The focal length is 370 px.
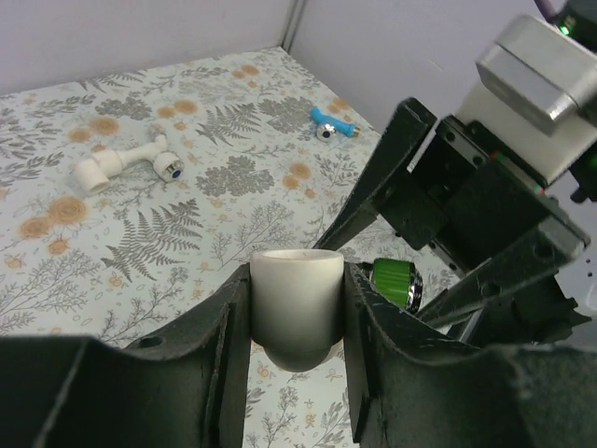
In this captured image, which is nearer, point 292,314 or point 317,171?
point 292,314

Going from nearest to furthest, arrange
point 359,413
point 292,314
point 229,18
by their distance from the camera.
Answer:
point 359,413
point 292,314
point 229,18

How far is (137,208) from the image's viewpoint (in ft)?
1.655

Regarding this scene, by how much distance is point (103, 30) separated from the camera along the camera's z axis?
0.590 meters

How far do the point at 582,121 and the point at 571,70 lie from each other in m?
0.034

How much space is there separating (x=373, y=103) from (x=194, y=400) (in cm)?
89.2

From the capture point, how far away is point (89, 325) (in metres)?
0.398

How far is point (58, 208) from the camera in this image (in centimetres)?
46.5

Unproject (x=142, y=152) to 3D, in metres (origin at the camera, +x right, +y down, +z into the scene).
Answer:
(-0.238, -0.106, 0.534)

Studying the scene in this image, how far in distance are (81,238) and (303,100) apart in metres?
0.535

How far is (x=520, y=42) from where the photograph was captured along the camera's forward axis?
138mm

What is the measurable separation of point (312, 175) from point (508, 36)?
0.531 m

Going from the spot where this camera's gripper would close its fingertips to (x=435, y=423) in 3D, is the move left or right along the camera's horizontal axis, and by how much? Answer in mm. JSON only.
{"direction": "right", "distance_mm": 21}

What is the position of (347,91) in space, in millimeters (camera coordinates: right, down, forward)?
(107, -332, 903)

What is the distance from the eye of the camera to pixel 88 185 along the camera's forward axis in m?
0.471

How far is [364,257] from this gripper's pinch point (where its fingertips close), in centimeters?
45.4

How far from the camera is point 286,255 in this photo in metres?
0.139

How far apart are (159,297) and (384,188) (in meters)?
0.334

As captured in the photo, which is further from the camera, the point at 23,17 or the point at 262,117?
the point at 262,117

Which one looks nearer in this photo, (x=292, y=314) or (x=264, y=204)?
(x=292, y=314)

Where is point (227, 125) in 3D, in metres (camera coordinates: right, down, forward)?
(-0.141, -0.182, 0.669)

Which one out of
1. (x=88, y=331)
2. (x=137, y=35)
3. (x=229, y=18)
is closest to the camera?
(x=88, y=331)

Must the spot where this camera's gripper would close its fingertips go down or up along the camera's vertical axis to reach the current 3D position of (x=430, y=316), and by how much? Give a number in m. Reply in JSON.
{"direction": "down", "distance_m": 0.031}

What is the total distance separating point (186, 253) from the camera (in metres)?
0.490

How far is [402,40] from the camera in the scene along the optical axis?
0.768 meters

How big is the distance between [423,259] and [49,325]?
54.3 cm

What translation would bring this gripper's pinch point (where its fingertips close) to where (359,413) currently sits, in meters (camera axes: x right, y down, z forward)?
(0.017, 0.031, -0.053)
